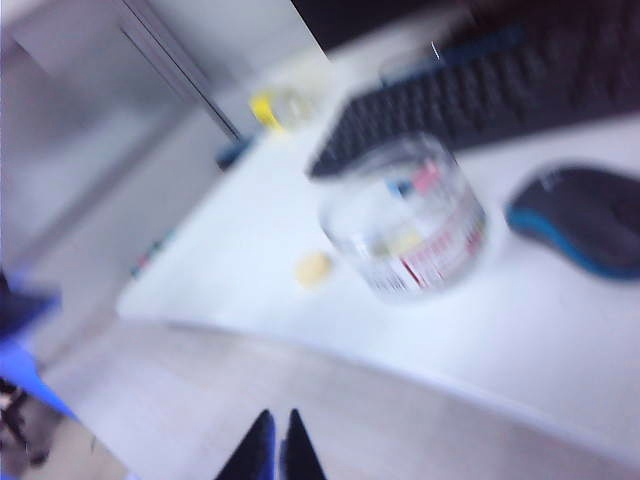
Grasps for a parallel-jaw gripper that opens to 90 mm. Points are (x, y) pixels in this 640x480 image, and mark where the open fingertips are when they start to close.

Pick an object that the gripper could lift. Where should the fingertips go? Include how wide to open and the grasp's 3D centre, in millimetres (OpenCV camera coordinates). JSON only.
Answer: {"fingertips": [[431, 200], [478, 168]], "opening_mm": 37, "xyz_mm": [88, -37, 311]}

